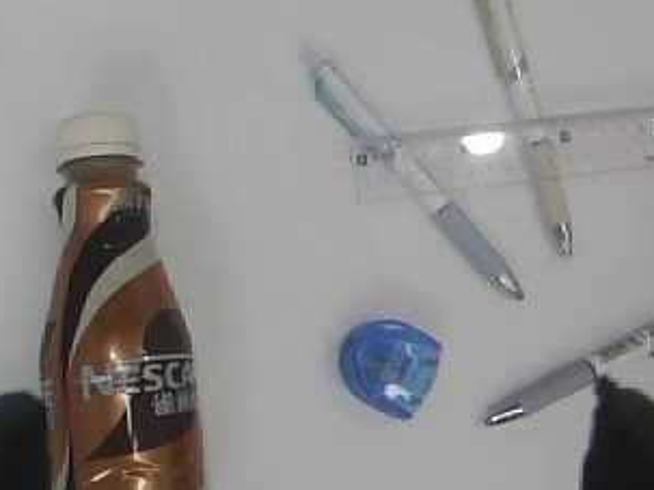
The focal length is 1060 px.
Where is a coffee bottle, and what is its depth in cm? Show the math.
Position in the image: (121, 355)
Opposite edges: (42, 345), (189, 334)
Size in the image = √((189 - 42)² + (345 - 334)²) = 147 px
Actual size ≈ 5.3 cm
Depth = focal length × actual size / size in the image = 1060 × 5.3 / 147 = 38.2 cm
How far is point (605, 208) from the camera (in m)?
0.50
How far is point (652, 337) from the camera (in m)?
0.48
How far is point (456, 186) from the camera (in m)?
0.48
